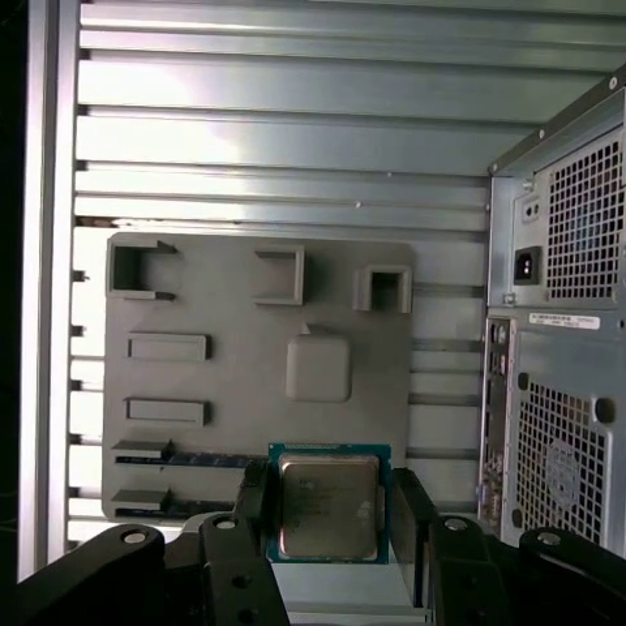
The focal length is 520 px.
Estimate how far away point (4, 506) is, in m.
1.23
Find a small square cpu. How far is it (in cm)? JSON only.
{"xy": [331, 521], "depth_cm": 15.5}
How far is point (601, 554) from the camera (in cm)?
9.9
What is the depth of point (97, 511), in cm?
38.0
